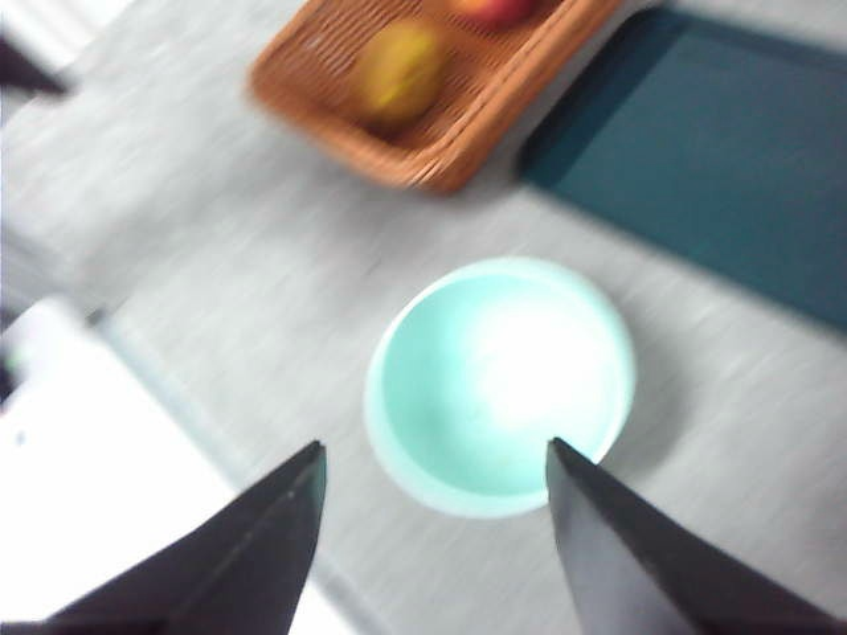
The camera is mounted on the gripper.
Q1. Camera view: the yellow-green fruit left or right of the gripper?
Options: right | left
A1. left

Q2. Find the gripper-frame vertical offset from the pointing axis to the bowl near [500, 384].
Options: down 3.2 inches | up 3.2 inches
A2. down 3.2 inches

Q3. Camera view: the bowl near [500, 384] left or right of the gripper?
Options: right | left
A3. right

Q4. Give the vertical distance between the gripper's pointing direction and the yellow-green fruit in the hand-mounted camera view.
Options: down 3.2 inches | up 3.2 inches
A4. up 3.2 inches

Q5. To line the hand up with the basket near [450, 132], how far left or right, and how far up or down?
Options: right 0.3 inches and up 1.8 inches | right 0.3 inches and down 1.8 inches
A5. right 0.3 inches and up 1.8 inches

